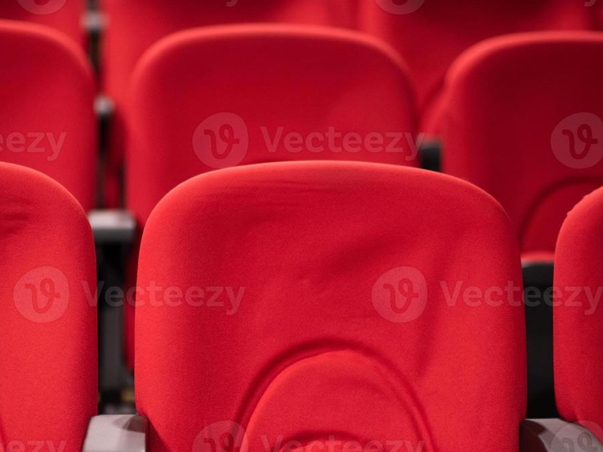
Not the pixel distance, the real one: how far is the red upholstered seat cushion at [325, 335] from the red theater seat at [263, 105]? roughly 0.65m
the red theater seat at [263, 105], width Best guess: 0.49m.
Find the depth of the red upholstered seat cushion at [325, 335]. About 1.34m from the camera.
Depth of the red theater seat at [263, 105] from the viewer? That's 1.85m.
